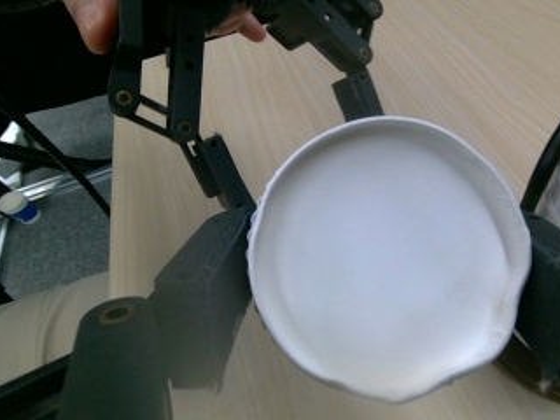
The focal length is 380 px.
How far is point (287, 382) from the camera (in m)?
0.222
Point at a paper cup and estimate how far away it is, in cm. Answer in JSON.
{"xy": [389, 240], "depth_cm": 7.9}
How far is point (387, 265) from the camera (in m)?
0.079
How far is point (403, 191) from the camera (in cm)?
8.0
